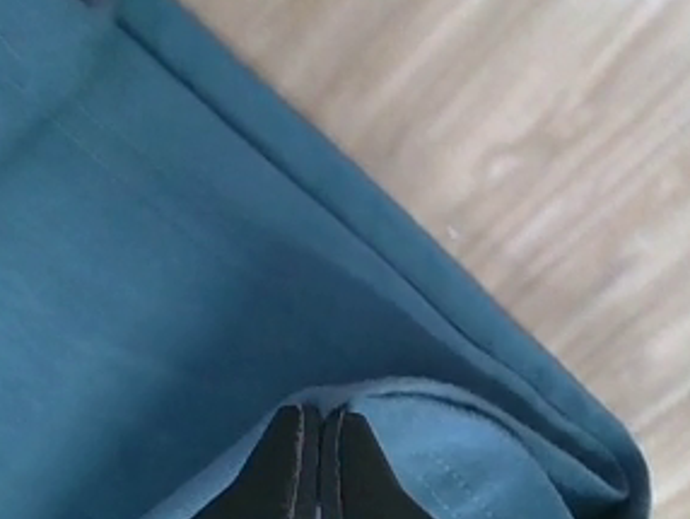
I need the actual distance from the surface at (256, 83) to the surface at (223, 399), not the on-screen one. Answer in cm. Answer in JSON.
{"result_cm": 7.1}

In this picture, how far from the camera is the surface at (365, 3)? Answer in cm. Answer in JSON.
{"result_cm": 15.8}

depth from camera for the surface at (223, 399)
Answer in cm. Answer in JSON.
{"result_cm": 20.1}

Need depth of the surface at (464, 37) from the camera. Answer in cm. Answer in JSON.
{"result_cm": 16.1}

